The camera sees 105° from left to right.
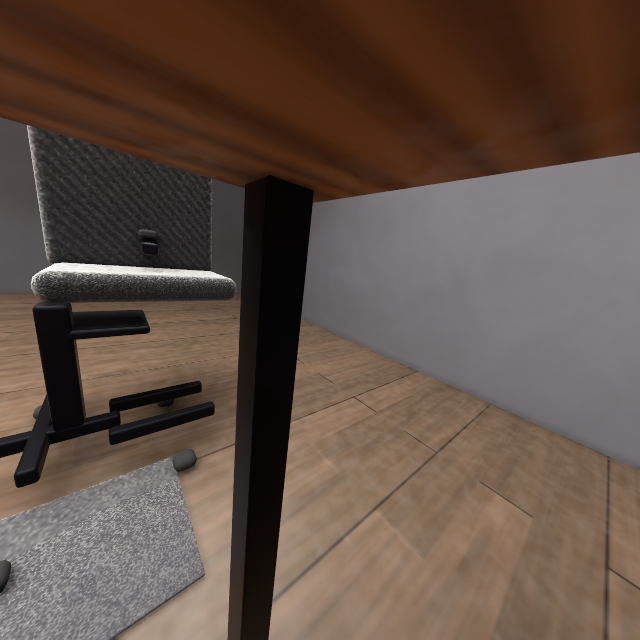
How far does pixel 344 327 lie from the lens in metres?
2.103

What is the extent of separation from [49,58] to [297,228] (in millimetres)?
144

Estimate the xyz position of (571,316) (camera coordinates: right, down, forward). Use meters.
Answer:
(1.085, -0.015, 1.045)

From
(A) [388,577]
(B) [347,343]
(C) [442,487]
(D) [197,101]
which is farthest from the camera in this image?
(B) [347,343]

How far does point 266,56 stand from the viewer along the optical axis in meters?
0.073

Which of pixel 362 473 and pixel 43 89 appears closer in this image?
pixel 43 89

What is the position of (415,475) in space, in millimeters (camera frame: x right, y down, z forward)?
(309, 503, 784)

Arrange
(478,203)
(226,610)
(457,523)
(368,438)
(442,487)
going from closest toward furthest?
1. (226,610)
2. (457,523)
3. (442,487)
4. (368,438)
5. (478,203)

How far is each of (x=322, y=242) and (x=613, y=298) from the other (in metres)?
1.834

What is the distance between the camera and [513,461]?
0.898 m

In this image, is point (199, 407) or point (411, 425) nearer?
point (199, 407)

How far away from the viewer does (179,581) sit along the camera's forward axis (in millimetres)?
467

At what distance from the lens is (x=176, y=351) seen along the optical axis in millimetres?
1466

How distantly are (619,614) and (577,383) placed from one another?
2.635 feet

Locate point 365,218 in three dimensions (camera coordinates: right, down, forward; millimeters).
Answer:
(348, -776, 1853)

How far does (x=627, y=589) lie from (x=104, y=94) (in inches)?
45.16

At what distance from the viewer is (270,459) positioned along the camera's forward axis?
25.8 cm

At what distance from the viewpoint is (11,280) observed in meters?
2.230

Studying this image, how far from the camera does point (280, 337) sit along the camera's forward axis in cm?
22.5

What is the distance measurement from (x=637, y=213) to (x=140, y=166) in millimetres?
1751

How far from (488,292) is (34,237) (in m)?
3.721

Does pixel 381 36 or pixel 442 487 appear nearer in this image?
pixel 381 36

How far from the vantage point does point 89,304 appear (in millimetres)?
2198
